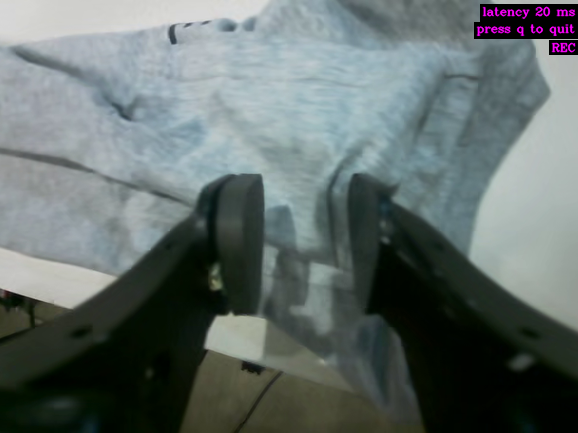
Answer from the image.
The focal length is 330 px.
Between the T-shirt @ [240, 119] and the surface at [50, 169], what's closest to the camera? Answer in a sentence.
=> I'd say the T-shirt @ [240, 119].
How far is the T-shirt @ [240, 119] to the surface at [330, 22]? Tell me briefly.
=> About 6.5 centimetres.
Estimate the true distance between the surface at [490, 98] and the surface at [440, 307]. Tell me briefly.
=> Somewhere around 12.7 centimetres.
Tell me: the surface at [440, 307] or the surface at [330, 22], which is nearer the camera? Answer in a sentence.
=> The surface at [440, 307] is nearer.
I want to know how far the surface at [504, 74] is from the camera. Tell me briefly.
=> Estimated at 14.2 centimetres.
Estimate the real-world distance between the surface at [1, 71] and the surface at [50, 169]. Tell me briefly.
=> 6.7 centimetres
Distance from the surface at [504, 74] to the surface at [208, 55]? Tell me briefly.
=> About 14.7 centimetres apart.
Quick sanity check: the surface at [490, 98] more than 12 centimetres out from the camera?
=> yes
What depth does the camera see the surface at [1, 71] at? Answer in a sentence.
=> I'd say 23.0 centimetres.
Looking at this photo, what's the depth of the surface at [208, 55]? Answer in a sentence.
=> Its depth is about 18.0 centimetres.
